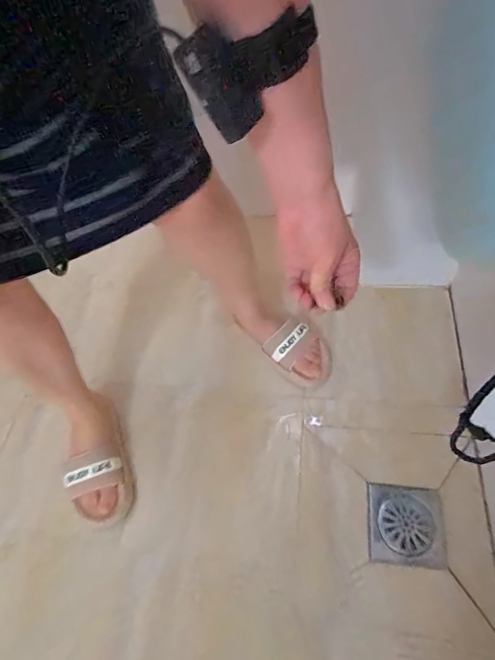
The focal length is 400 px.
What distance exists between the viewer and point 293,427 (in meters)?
0.77

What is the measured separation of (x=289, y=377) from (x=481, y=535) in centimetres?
40.4

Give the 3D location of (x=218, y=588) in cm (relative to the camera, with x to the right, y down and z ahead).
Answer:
(-4.6, 40.3, 62.9)

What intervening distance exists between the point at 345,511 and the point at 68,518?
19.40 inches

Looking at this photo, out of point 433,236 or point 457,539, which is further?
point 433,236

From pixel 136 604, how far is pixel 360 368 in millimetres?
564

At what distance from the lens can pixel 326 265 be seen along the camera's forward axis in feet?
1.27

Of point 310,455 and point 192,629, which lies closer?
point 192,629

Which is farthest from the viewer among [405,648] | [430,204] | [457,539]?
[430,204]

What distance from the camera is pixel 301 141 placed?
1.111 ft

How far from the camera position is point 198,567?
658mm

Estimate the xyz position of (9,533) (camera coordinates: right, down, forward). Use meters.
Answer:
(-0.414, 0.355, 0.704)

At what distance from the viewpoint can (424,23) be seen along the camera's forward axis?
519 mm

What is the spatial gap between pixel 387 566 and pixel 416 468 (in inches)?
6.53

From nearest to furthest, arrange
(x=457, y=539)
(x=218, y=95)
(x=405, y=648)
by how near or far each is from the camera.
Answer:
(x=218, y=95)
(x=405, y=648)
(x=457, y=539)

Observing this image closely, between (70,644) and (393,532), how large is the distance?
0.54m

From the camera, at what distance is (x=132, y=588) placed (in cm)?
66.7

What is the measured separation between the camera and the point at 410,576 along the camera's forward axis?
2.055ft

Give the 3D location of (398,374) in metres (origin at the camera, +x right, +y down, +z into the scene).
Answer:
(0.290, 0.085, 0.778)

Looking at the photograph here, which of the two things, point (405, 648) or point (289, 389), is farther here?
point (289, 389)

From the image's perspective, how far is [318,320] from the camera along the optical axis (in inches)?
33.15

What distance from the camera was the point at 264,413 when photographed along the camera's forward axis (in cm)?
78.5

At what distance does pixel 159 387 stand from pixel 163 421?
8.1cm
